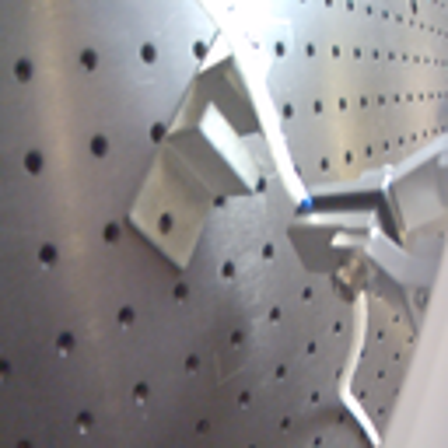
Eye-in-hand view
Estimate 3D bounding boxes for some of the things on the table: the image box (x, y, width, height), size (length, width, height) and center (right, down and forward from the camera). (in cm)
- metal bracket: [130, 38, 129, 232]; [7.0, 2.9, 2.8]; [-0.4, -2.3, 13.8] cm

